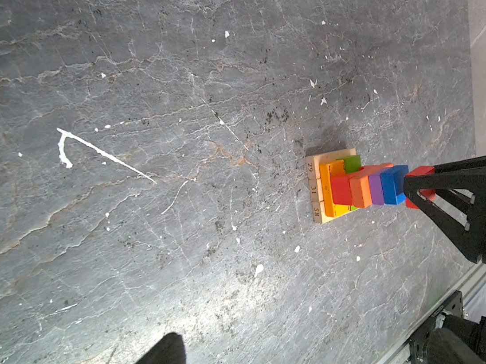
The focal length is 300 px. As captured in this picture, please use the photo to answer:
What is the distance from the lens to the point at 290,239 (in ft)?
1.070

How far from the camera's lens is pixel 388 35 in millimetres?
417

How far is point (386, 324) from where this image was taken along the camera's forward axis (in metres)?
0.418

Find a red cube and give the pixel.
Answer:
(422, 171)

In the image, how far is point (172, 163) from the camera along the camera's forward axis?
266 mm

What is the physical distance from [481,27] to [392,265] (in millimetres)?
583

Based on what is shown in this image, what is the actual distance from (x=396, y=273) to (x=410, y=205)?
0.232 meters

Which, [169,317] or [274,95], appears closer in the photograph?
[169,317]

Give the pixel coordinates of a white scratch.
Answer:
(104, 154)

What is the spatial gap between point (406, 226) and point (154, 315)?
0.385 m

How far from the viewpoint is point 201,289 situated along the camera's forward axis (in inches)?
10.99

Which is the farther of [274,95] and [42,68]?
[274,95]

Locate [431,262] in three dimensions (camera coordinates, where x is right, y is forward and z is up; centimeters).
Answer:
(34.3, 48.6, -13.8)

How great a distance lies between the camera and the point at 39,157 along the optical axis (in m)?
0.227

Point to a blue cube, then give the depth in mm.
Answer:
[393,184], 258 mm

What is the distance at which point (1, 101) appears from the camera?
0.717 ft

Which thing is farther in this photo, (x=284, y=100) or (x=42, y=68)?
(x=284, y=100)

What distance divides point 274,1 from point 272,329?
0.324m

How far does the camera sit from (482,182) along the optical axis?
17.4 cm

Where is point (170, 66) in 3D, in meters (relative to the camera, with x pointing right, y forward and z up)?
(-0.056, 0.265, 0.090)
